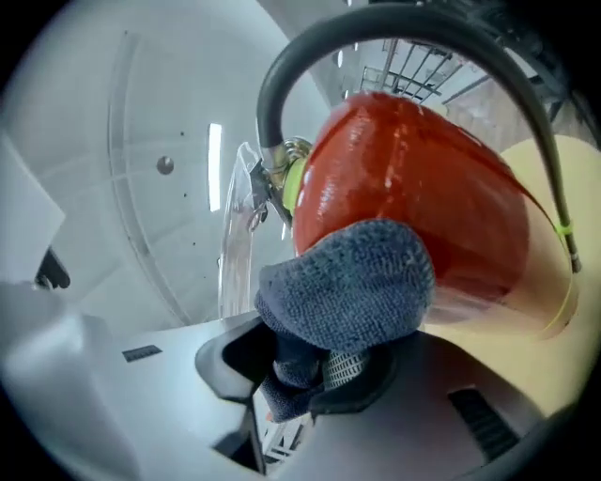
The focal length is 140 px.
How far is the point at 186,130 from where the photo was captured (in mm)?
1643

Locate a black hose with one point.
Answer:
[394, 22]

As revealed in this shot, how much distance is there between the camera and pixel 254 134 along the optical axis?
322.5cm

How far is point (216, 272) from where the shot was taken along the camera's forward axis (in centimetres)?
375.0

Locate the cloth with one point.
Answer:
(352, 281)
